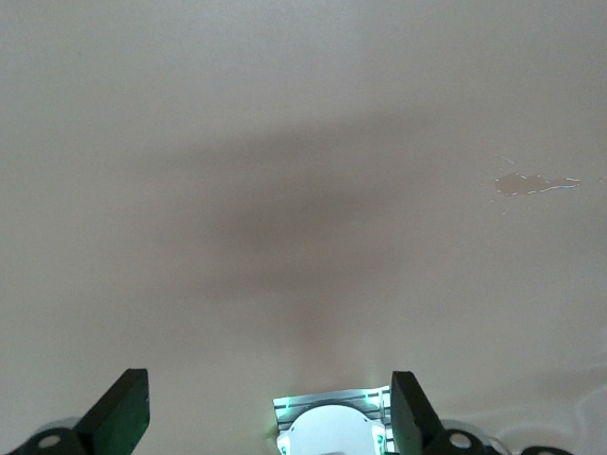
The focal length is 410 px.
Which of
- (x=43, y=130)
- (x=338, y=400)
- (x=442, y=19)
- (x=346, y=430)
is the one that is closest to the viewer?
(x=442, y=19)

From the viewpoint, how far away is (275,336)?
2.091ft

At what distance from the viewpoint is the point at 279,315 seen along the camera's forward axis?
2.036 feet

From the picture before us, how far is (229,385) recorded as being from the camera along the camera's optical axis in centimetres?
67.7

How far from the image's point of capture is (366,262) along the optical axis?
588 mm

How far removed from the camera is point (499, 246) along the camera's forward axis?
23.10 inches

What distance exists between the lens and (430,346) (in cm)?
65.8

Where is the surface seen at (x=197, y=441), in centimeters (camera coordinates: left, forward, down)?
(19.0, 73.1, 38.3)

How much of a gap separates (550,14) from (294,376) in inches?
23.80

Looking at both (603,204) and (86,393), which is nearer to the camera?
(603,204)

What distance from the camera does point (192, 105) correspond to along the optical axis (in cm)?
48.7

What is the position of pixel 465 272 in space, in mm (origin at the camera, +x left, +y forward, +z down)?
(-235, 602, 66)

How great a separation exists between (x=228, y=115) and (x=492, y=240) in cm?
40.0

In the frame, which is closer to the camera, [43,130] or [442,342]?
[43,130]

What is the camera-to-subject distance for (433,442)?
108 mm

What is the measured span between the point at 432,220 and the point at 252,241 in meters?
0.247

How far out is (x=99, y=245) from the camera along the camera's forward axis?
558mm

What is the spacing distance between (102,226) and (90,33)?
0.238m

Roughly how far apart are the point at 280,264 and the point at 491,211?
0.300m

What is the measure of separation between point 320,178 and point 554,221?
334 millimetres

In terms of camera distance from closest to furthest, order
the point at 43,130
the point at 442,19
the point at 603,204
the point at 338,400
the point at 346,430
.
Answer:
the point at 442,19, the point at 43,130, the point at 603,204, the point at 346,430, the point at 338,400

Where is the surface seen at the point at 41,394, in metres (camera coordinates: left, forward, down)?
(0.431, 0.668, 0.276)

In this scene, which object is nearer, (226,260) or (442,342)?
(226,260)
